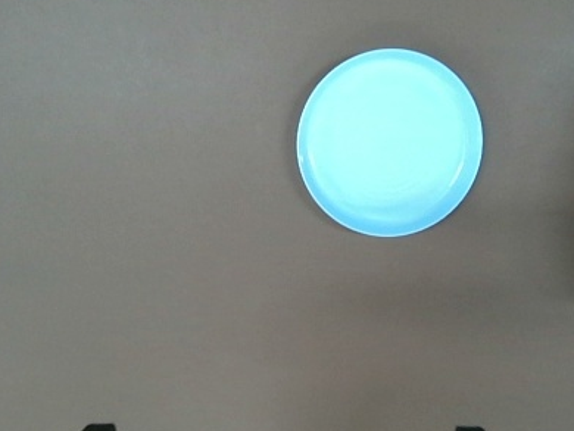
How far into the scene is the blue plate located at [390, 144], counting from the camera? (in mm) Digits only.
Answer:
581
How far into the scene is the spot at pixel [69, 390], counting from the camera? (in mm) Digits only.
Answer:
646
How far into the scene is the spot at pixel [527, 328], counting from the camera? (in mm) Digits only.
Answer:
607
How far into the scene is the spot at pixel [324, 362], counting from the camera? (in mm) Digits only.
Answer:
625
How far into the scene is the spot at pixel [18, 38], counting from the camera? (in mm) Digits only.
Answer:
589
